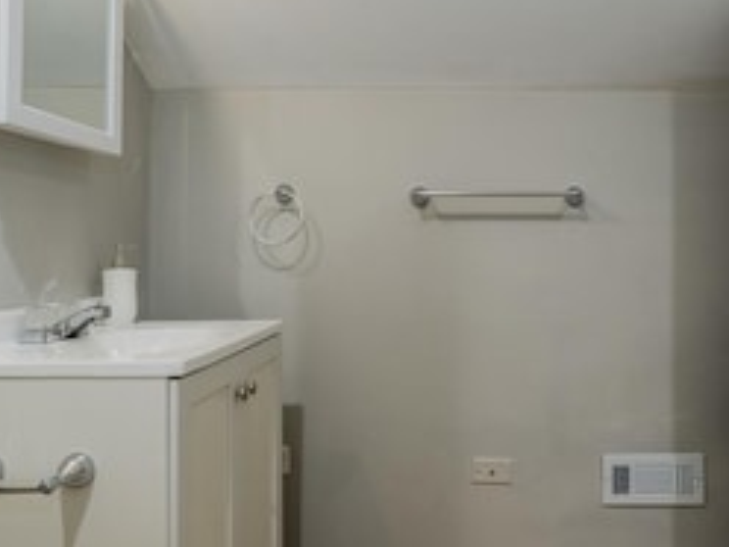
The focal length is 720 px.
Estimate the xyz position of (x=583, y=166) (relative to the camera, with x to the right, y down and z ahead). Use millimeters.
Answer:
(660, -320, 2043)

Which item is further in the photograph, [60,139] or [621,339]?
[621,339]

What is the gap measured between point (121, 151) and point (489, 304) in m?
1.07

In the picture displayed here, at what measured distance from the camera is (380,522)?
2.16 meters

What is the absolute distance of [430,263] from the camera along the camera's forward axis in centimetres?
212

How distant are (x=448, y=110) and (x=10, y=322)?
4.02 ft

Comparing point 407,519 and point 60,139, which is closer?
point 60,139

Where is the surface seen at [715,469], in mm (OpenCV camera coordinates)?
(1030, 563, 1995)

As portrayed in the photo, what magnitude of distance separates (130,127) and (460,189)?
94cm

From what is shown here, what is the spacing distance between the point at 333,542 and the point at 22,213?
4.04 feet

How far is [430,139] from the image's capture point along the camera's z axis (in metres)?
2.11

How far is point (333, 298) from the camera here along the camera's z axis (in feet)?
7.13

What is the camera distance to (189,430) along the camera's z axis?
4.25 ft

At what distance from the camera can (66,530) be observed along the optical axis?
1.25 m

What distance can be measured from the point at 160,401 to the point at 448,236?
1.10m

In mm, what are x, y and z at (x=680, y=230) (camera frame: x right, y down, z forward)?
(937, -127, 1996)

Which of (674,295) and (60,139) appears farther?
(674,295)

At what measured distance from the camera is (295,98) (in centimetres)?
216

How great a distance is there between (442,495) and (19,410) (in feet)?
4.08

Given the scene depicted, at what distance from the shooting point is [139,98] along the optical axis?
217cm

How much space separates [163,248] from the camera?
2244 millimetres
